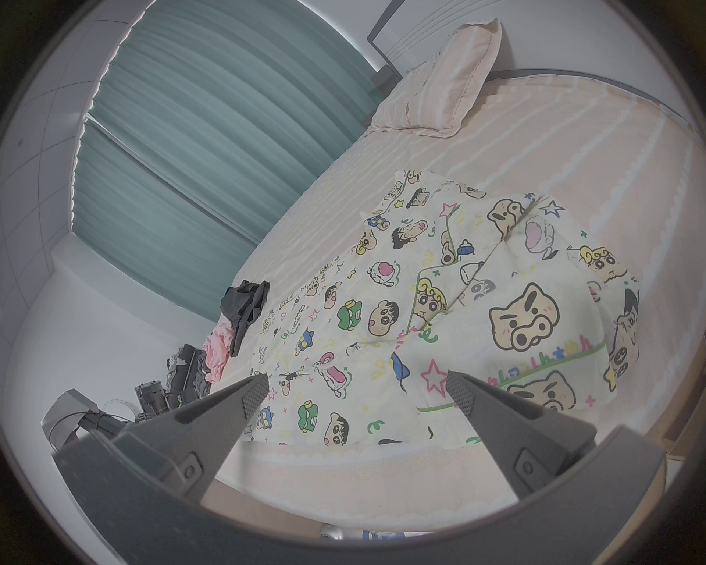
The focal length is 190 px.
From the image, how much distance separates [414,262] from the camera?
24.8 centimetres

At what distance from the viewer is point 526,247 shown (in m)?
0.152

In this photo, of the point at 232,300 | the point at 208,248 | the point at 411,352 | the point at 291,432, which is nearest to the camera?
the point at 411,352

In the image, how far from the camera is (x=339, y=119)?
1.141 metres

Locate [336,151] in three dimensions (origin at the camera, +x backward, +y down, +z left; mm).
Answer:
(-1295, -1011, 128)

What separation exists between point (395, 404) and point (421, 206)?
280 mm

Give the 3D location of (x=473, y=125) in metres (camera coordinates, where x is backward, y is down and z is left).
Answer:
(-0.306, -0.353, -0.271)

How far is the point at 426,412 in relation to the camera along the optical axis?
0.136 m

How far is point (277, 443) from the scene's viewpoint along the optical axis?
0.240 meters

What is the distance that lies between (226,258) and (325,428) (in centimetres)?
201.0

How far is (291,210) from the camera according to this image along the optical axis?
1204mm

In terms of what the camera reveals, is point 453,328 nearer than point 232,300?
Yes

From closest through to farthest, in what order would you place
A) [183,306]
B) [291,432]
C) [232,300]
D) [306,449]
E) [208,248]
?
[306,449] → [291,432] → [232,300] → [208,248] → [183,306]

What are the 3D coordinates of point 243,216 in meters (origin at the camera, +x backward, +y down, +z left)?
(-1.497, -0.585, 0.968)

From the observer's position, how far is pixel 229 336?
0.617 m

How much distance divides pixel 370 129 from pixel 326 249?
0.882m

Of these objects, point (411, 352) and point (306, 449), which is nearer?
point (411, 352)

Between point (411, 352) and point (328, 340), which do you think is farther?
point (328, 340)

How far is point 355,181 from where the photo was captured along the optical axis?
0.581m

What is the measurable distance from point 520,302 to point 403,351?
0.101 metres

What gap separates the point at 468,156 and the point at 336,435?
0.471 meters

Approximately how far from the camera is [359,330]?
24.8 cm
